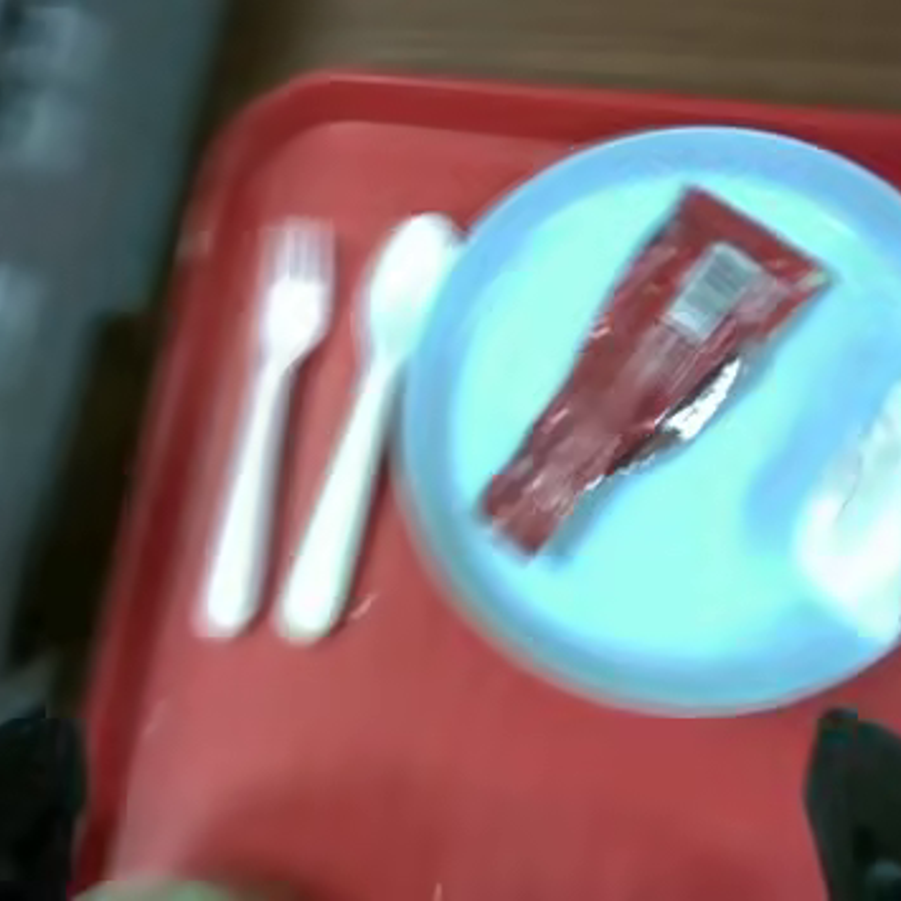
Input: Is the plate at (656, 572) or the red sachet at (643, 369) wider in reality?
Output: the plate
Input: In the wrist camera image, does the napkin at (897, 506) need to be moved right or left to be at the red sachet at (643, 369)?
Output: left
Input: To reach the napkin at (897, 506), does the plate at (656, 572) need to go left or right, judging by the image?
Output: right
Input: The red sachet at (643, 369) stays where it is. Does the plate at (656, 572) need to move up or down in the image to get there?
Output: up
